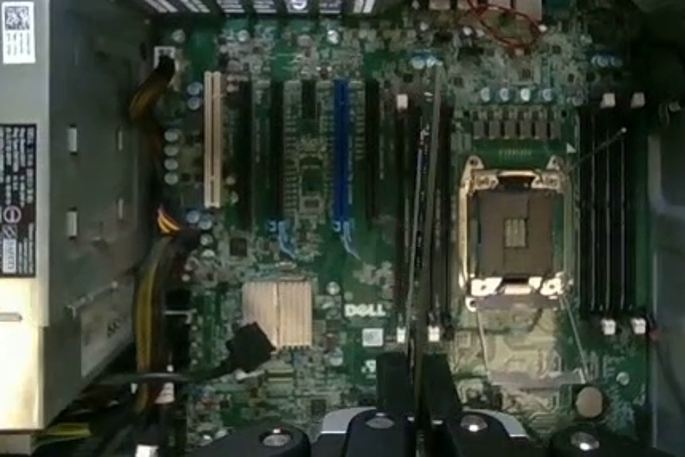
Should a centred tool travel towards or away from the right side of the frame to grab the CPU socket? towards
If a curtain were drawn across the photo starting from the left edge, would the CPU socket be hidden before the centre is? no
